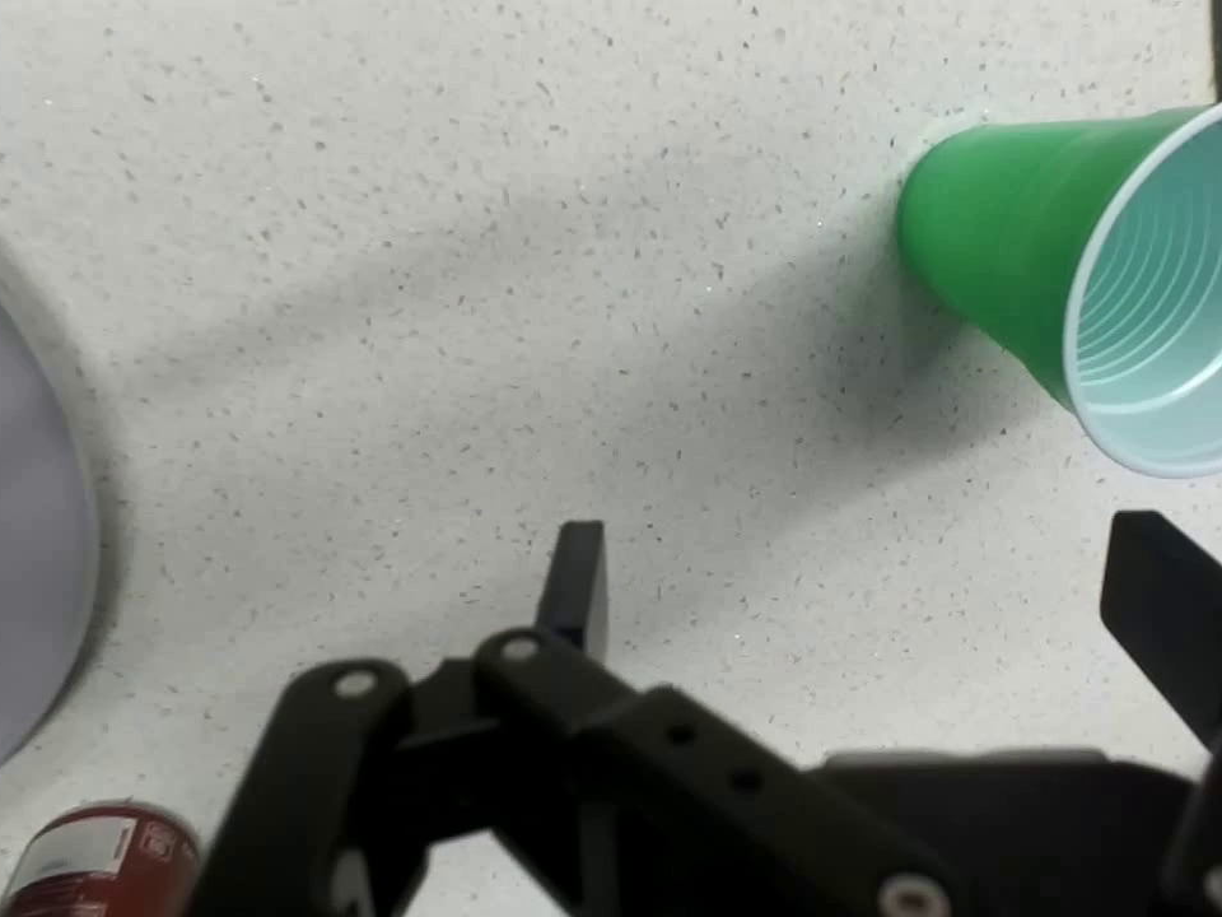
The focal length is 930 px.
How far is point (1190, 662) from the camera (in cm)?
13.4
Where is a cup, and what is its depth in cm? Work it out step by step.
Pixel: (1004, 217)
Endpoints: (1139, 116), (1187, 476)
Span in the image = √((1187 − 1139)² + (476 − 116)²) = 363 px
Actual span ≈ 8.8 cm
Distance = focal length × actual span / span in the image = 930 × 8.8 / 363 = 22.5 cm
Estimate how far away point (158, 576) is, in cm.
29.9
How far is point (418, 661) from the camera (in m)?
0.336
